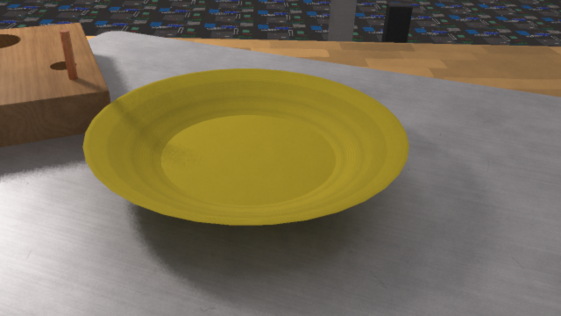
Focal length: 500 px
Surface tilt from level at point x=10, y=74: 0°
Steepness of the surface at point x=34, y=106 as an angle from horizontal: 90°
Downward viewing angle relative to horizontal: 31°
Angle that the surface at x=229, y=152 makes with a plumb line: 90°
